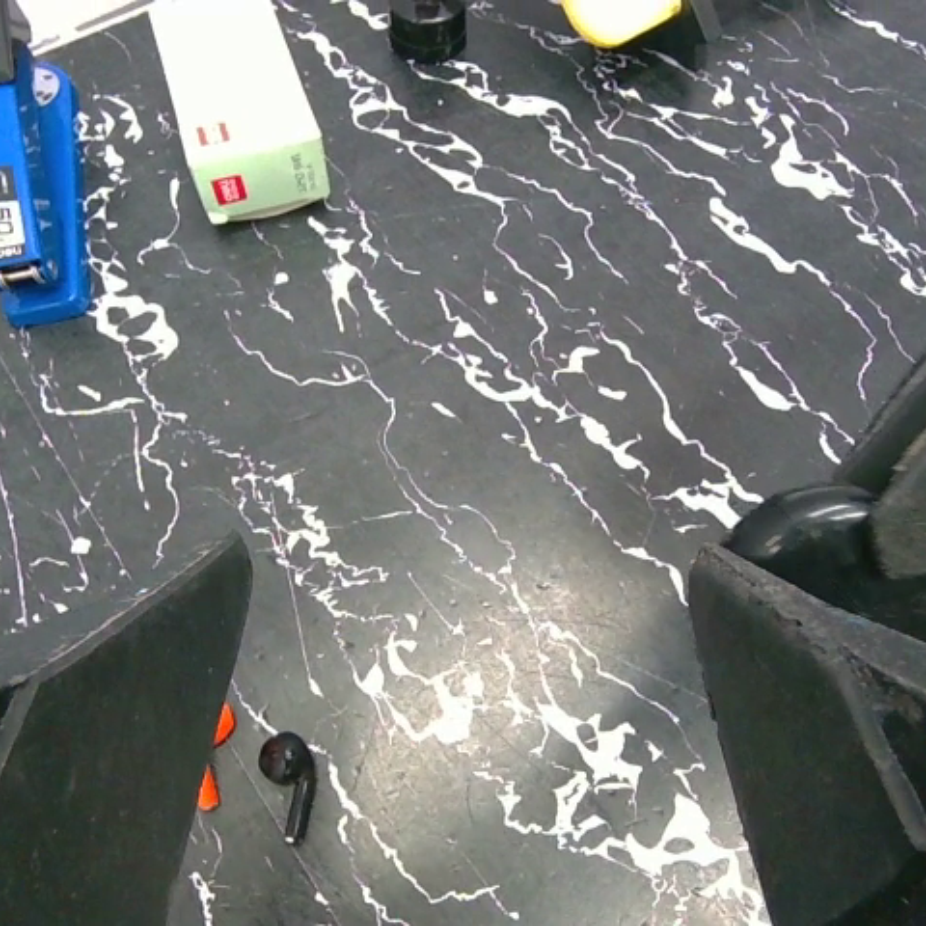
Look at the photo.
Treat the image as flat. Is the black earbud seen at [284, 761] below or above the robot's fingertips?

below

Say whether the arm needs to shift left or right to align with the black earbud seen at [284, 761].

left

